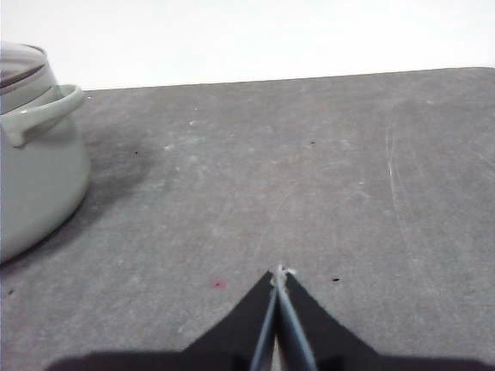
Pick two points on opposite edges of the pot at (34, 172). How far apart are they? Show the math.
True span: about 16.9 cm
Edge pixels: (45, 52), (45, 237)
Span in the image = 237 - 52 = 185 px
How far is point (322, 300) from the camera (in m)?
0.277
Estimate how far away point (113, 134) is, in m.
0.549
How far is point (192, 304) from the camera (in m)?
0.280
